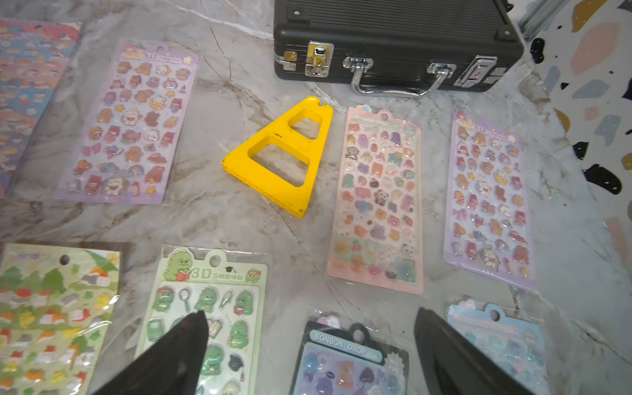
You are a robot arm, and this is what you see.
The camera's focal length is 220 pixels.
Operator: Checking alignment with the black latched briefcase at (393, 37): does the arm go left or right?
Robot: Right.
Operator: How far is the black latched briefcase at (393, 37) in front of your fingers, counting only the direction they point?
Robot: 22.8 centimeters.
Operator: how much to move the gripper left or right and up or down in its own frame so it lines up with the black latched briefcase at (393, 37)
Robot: Right: 8.7 centimeters, then up: 12.5 centimeters.
